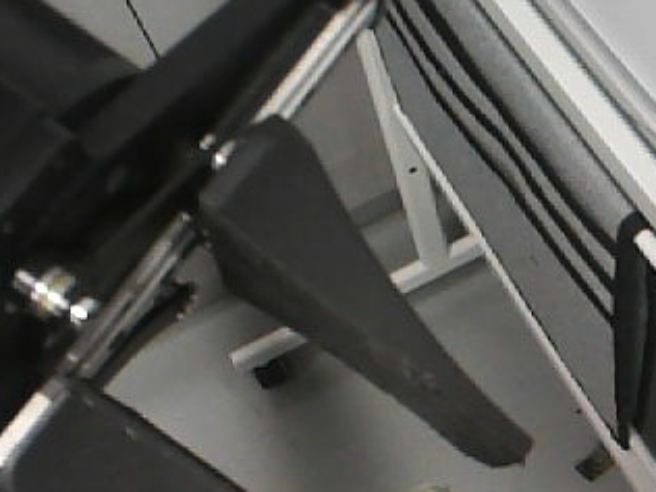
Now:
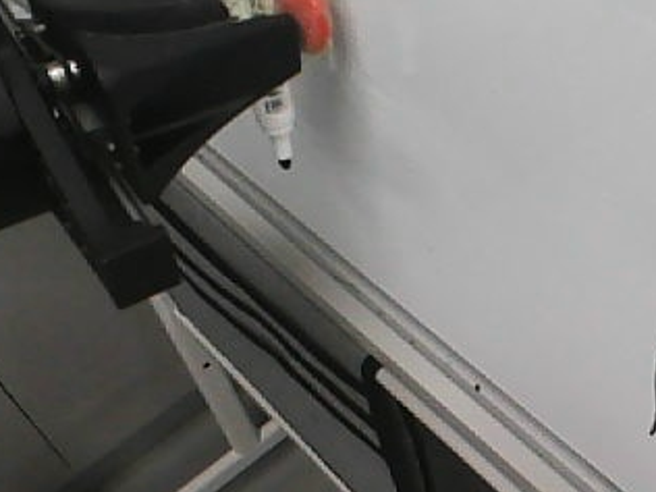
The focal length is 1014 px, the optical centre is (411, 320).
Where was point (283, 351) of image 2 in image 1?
[520, 182]
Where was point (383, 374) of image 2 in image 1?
[645, 237]
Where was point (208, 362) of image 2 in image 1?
[416, 166]
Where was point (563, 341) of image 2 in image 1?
out of view
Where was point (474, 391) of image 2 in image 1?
out of view
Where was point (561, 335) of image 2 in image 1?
out of view
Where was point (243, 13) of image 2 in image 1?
out of view
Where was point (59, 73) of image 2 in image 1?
out of view
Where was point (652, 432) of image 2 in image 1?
out of view
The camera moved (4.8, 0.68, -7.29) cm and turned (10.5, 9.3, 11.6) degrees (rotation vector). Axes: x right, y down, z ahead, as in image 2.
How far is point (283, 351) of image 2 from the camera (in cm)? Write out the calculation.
In image 1: (520, 182)
Lens distortion: small
Corrected for the turn = (520, 182) rotated by (-10.5, -9.3, -11.6) degrees = (344, 366)
Disparity in x = 344 - 283 = 61 px
Pixels from centre = 344 - 411 = -67 px
Depth = (focal length * move right - pixels from centre * move ahead) / disparity = (1014 * 4.8 - (-67) * (-7.29)) / 61 = (4867.2 - 488.43) / 61 = 4378.77 / 61 = 71.8 cm
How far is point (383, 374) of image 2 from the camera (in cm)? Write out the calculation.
In image 1: (645, 237)
Lens distortion: small
Corrected for the turn = (645, 237) rotated by (-10.5, -9.3, -11.6) degrees = (475, 394)
Disparity in x = 475 - 383 = 92 px
Pixels from centre = 475 - 411 = 64 px
Depth = (focal length * move right - pixels from centre * move ahead) / disparity = (1014 * 4.8 - 64 * (-7.29)) / 92 = (4867.2 - (-466.56)) / 92 = 5333.76 / 92 = 58.0 cm
